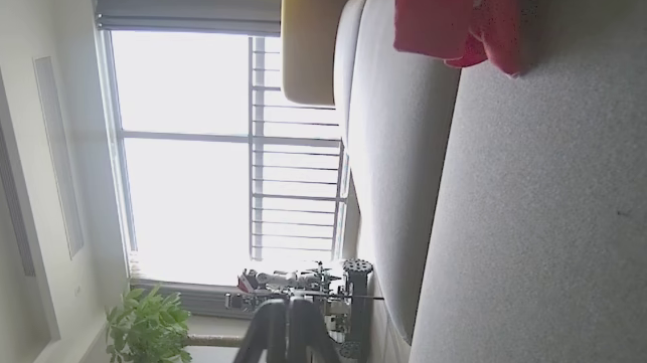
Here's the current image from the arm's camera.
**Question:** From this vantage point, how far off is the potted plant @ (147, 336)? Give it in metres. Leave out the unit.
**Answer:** 3.7

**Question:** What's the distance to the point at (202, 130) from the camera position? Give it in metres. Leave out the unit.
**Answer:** 4.3

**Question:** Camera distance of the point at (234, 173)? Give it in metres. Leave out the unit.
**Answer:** 4.4

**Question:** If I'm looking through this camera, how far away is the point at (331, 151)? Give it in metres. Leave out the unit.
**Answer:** 4.3

